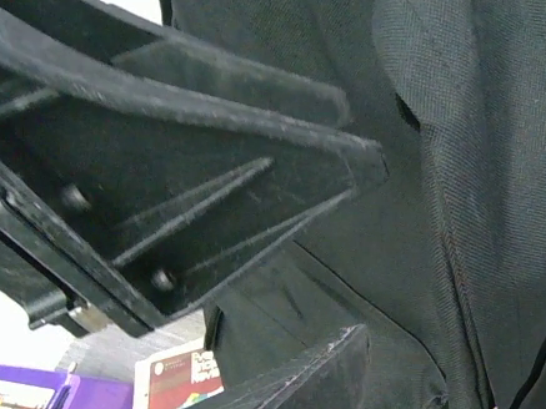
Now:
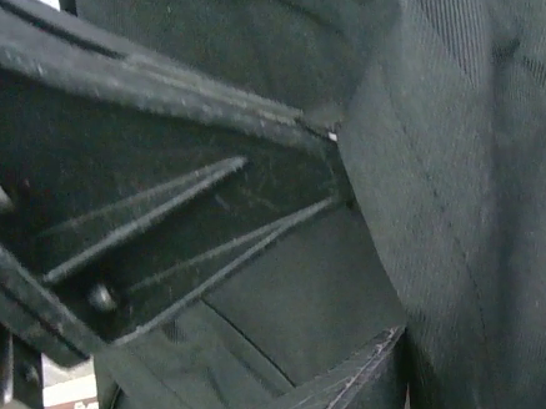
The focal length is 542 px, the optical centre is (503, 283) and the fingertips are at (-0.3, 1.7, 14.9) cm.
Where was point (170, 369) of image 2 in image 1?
[255, 289]
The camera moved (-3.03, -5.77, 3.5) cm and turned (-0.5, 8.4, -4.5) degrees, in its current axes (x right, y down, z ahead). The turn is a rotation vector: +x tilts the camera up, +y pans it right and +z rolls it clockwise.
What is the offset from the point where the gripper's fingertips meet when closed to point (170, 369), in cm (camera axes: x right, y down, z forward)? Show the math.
Same point in image 1: (255, 289)
Lens distortion: small
With the camera's turn undone = (255, 289) rotated by (0.5, -8.4, 4.5) degrees = (152, 260)
Shift in y = 260 − 369 = -109 px
Pixels from centre = 260 − 283 = -23 px
Depth = (focal length × move down − pixels from centre × move ahead) / shift = (542 × (-5.77) − (-23) × 3.5) / (-109) = (-3127.34 − (-80.5)) / (-109) = -3046.84 / (-109) = 28.0 cm
Right of the camera ≈ -17.4 cm
Down from the camera ≈ 4.5 cm
From the fingertips = (right, down, depth) − fingertips = (-17.4, 4.5, 28.0) − (-0.3, 1.7, 14.9) = (-17.1, 2.8, 13.1) cm
Between the fingers? no
